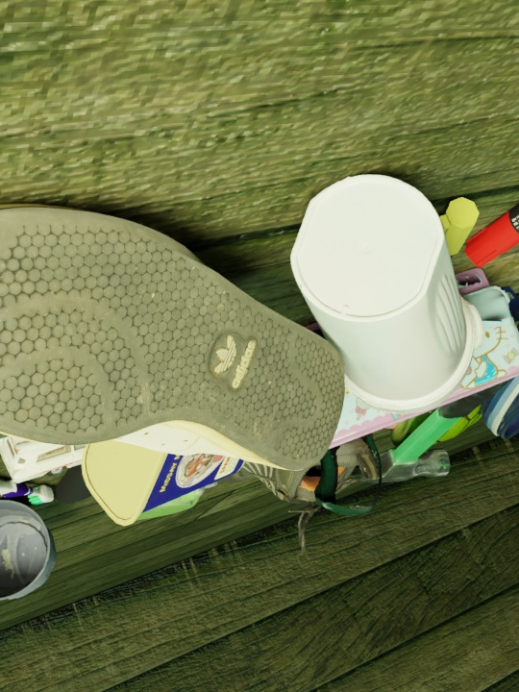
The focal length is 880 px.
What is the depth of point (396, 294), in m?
0.46
